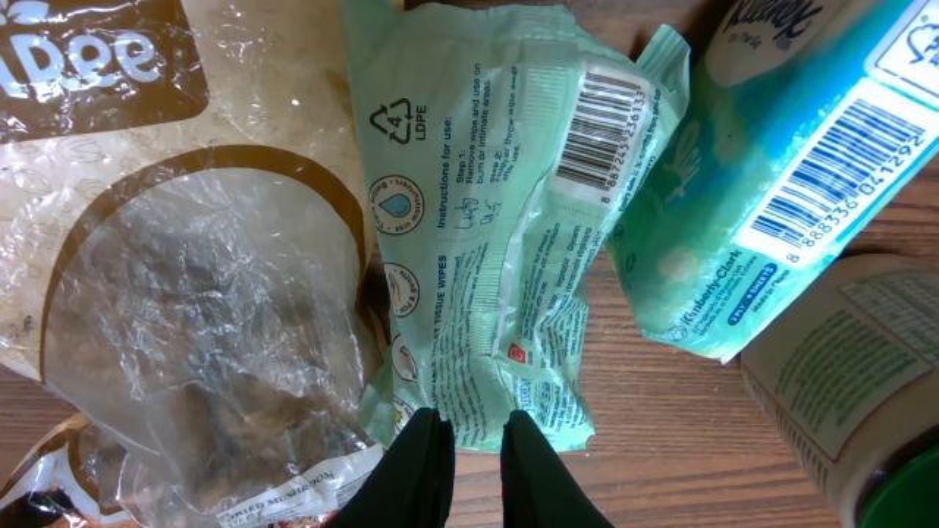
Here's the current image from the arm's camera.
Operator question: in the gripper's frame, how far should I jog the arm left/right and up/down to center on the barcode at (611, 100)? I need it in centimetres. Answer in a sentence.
The sideways and vertical offset from the gripper's axis to the barcode at (611, 100) is 2.9 centimetres to the right and 6.0 centimetres up.
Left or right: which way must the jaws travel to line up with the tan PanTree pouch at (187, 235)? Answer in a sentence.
For alignment with the tan PanTree pouch at (187, 235), the direction of travel is left.
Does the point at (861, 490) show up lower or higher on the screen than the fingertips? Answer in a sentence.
In the camera image, the point at (861, 490) appears lower than the fingertips.
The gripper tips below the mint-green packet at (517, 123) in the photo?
Yes.
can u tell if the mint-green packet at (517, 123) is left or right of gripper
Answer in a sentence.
The side of the gripper that the mint-green packet at (517, 123) is on is the right.
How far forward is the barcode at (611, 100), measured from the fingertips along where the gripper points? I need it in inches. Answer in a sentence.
Depth-wise, along the approach, the barcode at (611, 100) lies in front of the fingers by 1.2 inches.
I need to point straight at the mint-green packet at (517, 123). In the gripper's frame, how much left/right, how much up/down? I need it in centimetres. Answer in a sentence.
The alignment correction needed for the mint-green packet at (517, 123) in the gripper's frame is 1.0 centimetres to the right and 5.5 centimetres up.
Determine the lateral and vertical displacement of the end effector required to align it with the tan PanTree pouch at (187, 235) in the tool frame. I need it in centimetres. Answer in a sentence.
The in-plane displacement from the gripper axis to the tan PanTree pouch at (187, 235) amounts to 6.9 centimetres to the left and 2.7 centimetres up.
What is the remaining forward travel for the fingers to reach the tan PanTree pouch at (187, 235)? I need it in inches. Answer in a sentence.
To be level with the tan PanTree pouch at (187, 235), the gripper must still advance 1.5 inches.
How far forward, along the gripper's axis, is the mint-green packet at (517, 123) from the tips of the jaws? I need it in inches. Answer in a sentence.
The remaining forward travel before the fingers are even with the mint-green packet at (517, 123) is 1.1 inches.
